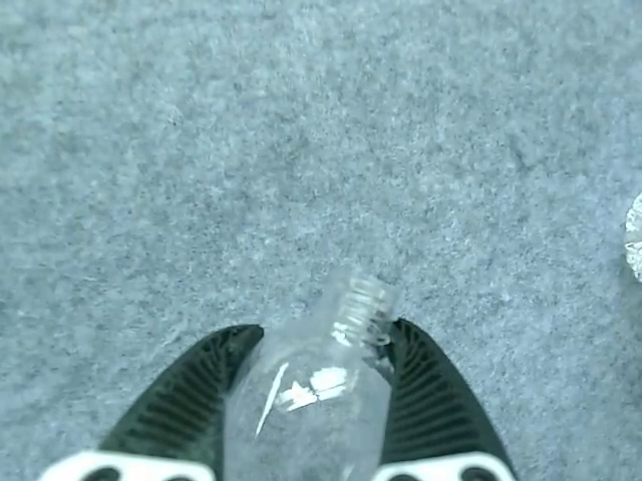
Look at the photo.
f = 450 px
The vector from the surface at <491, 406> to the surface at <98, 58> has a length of 0.202 m.
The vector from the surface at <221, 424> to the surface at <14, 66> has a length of 0.133 m.
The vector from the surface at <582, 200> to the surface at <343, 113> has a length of 0.120 m.
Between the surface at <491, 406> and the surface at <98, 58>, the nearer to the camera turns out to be the surface at <98, 58>.
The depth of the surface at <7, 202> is 0.144 m.
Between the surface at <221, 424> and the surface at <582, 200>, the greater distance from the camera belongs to the surface at <582, 200>.
